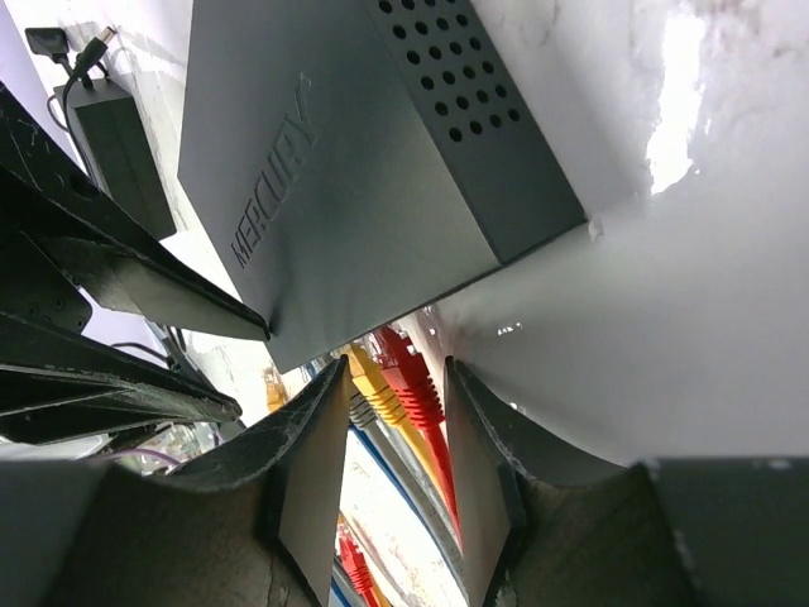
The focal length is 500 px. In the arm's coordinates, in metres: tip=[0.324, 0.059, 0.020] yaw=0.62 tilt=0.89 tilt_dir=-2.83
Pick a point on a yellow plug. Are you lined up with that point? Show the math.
Yellow plug: at (367, 373)
Going straight down, the gripper lands at: (395, 373)
Gap right in the picture ≈ -0.018 m
Gap up in the picture ≈ -0.015 m
Picture right, in the arm's axes = (cos(yaw), sin(yaw)) = (cos(0.62), sin(0.62)) = (0.814, 0.581)
Picture up, in the arm's axes = (-sin(yaw), cos(yaw)) = (-0.581, 0.814)
Move = gap right × picture right + gap up × picture up = -0.018 × (0.814, 0.581) + (-0.015) × (-0.581, 0.814) = (-0.006, -0.023) m
New position = tip + move = (0.324, 0.059) + (-0.006, -0.023) = (0.318, 0.036) m
Length of the move = √((-0.006)² + (-0.023)²) = 0.024 m
Lined up (within 0.02 m)? 0.024 ≥ 0.02, so no
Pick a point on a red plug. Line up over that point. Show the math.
Red plug: at (406, 372)
Going straight down, the gripper lands at: (395, 373)
Gap right in the picture ≈ 0.004 m
Gap up in the picture ≈ 0.002 m
Picture right, in the arm's axes = (cos(yaw), sin(yaw)) = (cos(0.62), sin(0.62)) = (0.814, 0.581)
Picture up, in the arm's axes = (-sin(yaw), cos(yaw)) = (-0.581, 0.814)
Move = gap right × picture right + gap up × picture up = 0.004 × (0.814, 0.581) + 0.002 × (-0.581, 0.814) = (0.002, 0.004) m
New position = tip + move = (0.324, 0.059) + (0.002, 0.004) = (0.326, 0.063) m
Length of the move = √(0.002² + 0.004²) = 0.004 m
Lined up to begin with (within 0.02 m)? 0.004 < 0.02, so yes
